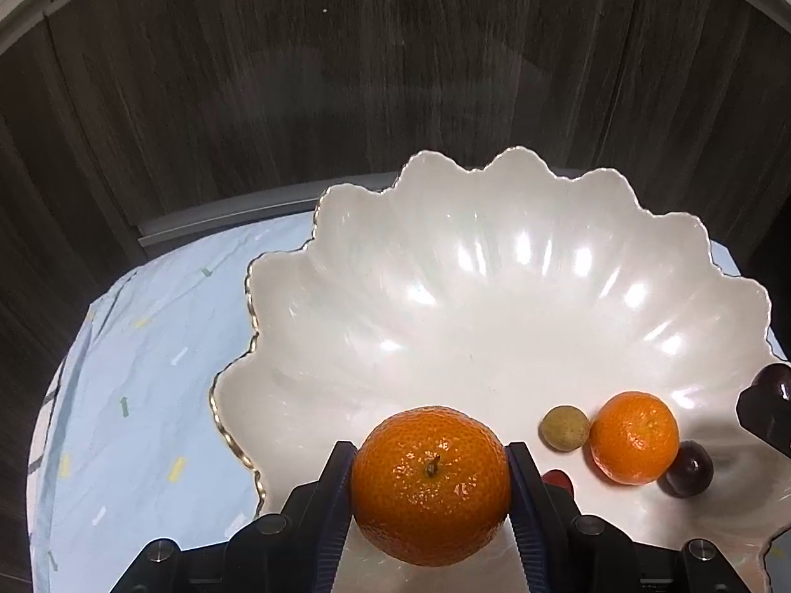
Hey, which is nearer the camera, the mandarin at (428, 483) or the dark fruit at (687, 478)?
The mandarin.
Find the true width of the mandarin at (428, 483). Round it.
~4 cm.
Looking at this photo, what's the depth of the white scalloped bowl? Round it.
~24 cm.
